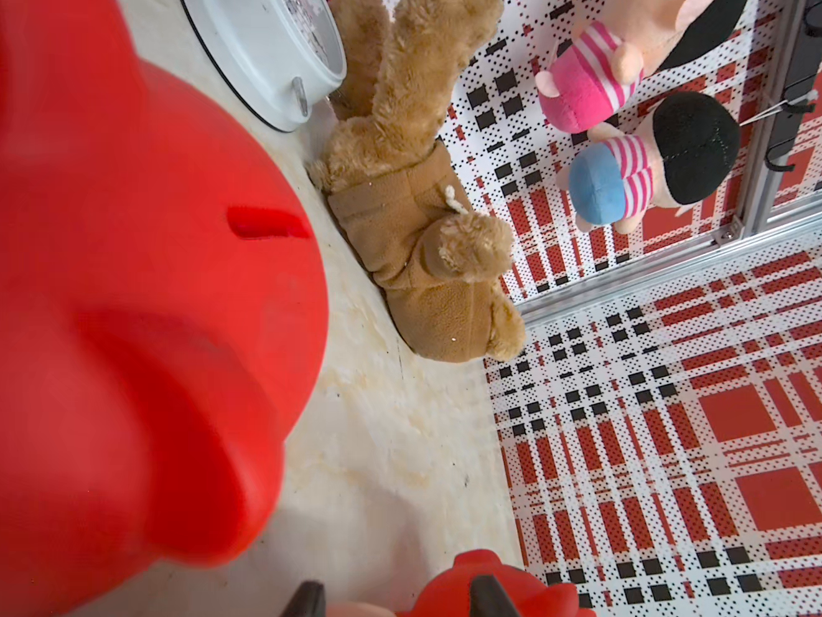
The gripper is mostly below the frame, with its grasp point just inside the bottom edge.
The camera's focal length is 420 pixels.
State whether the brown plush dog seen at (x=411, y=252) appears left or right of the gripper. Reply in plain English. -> To grasp the brown plush dog seen at (x=411, y=252), the jaws have to slide right.
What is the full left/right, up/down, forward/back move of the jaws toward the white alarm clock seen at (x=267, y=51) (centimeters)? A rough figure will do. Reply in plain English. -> Using the gripper's own axes, the move from the fingertips to the white alarm clock seen at (x=267, y=51) is 8cm left, 13cm up and 26cm forward.
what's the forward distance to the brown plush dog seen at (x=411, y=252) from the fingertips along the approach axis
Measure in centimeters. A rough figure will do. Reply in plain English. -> The brown plush dog seen at (x=411, y=252) lies ahead of the gripper tips, along the gripper axis, by 28cm.
